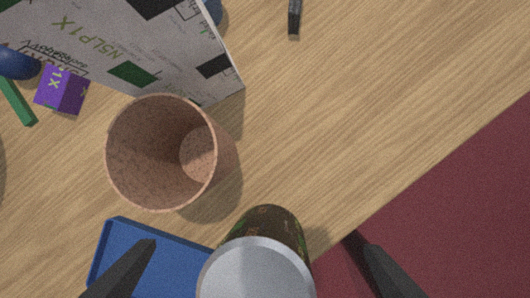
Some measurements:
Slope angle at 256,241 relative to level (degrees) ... 45
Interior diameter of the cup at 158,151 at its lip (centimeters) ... 7.7
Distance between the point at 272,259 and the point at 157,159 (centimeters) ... 14.1
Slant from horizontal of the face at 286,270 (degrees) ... 0
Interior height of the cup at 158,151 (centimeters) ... 9.3
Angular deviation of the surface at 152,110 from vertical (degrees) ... 5
